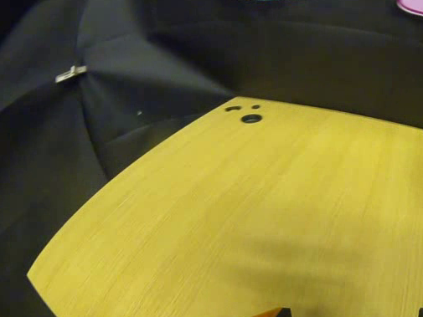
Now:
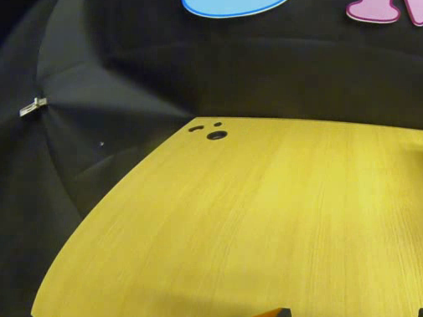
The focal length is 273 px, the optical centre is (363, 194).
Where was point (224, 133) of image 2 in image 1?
[259, 117]
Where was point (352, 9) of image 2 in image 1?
[404, 0]
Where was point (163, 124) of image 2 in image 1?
[204, 99]
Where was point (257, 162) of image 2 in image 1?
[284, 154]
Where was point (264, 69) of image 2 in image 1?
[309, 55]
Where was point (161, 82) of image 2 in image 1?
[203, 59]
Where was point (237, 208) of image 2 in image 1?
[247, 203]
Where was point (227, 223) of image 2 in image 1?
[232, 218]
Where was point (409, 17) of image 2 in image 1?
out of view
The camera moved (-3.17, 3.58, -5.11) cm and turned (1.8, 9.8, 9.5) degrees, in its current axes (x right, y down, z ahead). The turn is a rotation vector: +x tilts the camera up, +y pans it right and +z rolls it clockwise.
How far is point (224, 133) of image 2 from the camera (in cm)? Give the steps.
In image 1: (259, 117)
Lens distortion: too large to triangulate
Depth ~ 64.0 cm
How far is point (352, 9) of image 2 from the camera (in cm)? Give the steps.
In image 1: (404, 0)
Lens distortion: too large to triangulate
Depth ~ 46.8 cm
